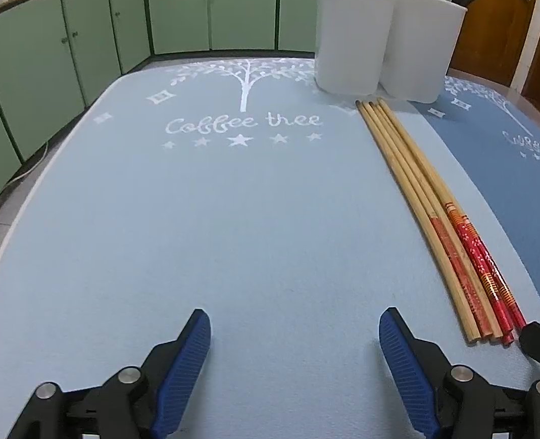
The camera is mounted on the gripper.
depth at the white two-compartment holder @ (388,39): 0.250 m
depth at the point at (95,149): 0.231 m
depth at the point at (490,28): 1.753 m
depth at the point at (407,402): 0.077 m
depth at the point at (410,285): 0.142 m
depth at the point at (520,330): 0.115 m
